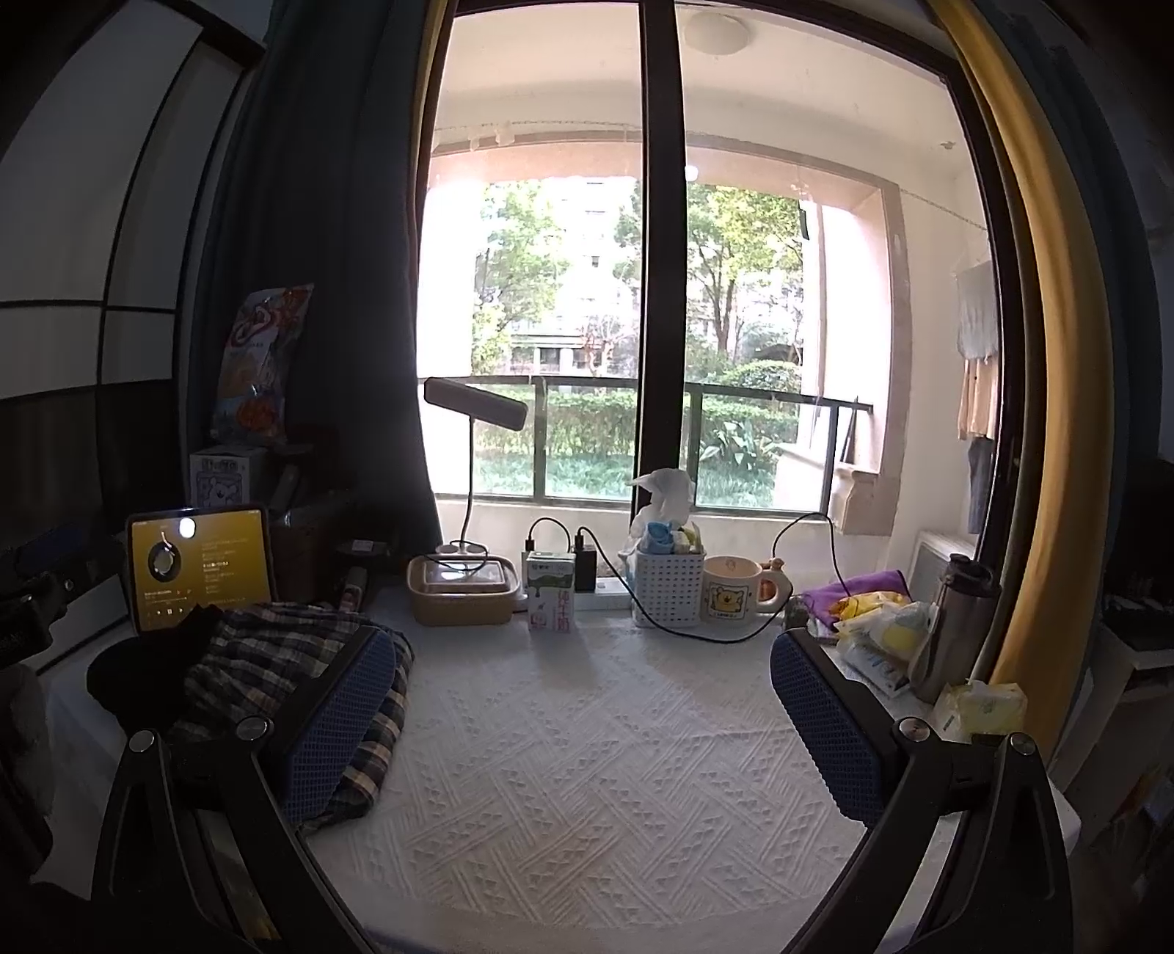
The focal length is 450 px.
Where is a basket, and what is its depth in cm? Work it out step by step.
Location: (666, 581)
Edge pixels: (632, 588), (700, 591)
Size in pixels = sqrt((700 - 632)^2 + (591 - 588)^2) = 68 px
Real size ≈ 9.7 cm
Distance = focal length * real size / size in pixels = 450 * 9.7 / 68 = 64.2 cm
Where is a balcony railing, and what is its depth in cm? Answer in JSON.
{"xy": [540, 382], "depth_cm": 210.2}
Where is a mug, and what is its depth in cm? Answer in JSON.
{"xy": [731, 581], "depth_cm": 61.4}
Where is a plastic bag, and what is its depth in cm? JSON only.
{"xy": [266, 329], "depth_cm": 58.7}
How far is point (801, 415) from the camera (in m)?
2.115
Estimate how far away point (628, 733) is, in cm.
41.8
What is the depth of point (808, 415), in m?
2.111
